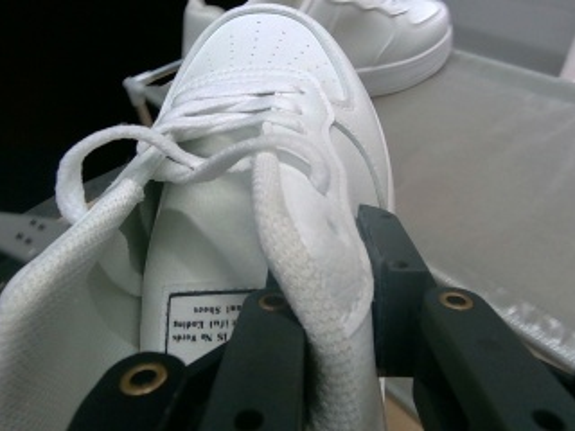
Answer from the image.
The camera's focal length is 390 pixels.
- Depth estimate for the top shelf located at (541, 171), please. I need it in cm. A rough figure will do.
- 27 cm.
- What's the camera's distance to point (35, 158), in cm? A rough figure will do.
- 114 cm.
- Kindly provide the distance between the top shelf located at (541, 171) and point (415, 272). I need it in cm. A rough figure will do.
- 25 cm.
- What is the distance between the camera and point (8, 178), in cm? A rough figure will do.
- 112 cm.
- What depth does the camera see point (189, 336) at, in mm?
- 95 mm.
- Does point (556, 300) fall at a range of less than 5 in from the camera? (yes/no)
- No.
